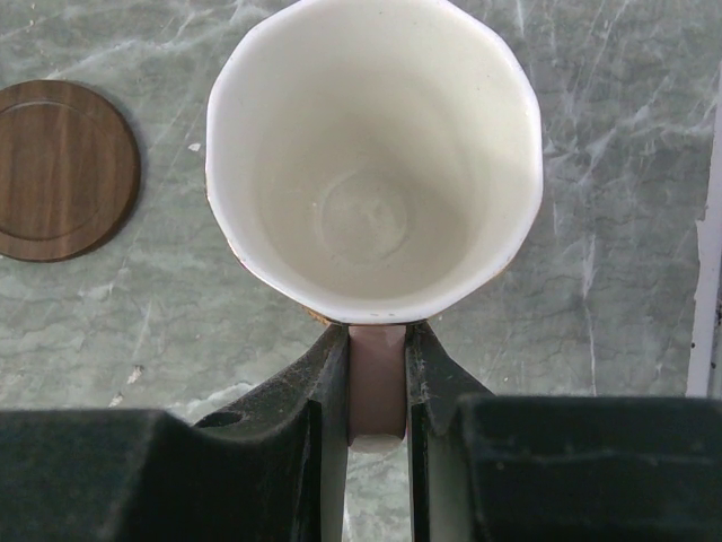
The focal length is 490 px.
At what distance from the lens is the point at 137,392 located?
24.6cm

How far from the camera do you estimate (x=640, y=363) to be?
235mm

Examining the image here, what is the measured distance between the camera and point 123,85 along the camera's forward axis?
25.6cm

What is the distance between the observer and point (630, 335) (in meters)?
0.236

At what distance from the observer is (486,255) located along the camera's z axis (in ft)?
0.399

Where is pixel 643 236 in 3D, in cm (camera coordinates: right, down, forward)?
(14.5, -1.8, 23.8)

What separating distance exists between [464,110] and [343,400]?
0.091 m

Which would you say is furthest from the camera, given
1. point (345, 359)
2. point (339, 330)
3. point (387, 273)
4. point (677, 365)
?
point (677, 365)

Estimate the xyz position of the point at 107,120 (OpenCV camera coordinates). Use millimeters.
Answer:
(-123, -74, 248)

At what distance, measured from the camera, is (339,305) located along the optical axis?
0.373 feet

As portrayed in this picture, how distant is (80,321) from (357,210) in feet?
0.537

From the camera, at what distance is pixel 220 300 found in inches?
9.72

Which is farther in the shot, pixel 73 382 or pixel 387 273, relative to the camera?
pixel 73 382

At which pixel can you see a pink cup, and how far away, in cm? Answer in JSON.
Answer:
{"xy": [375, 158], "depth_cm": 16.4}

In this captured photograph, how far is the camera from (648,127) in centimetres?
24.2

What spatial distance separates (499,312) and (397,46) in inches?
5.86

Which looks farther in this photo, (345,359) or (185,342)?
(185,342)

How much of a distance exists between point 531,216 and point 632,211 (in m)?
0.157
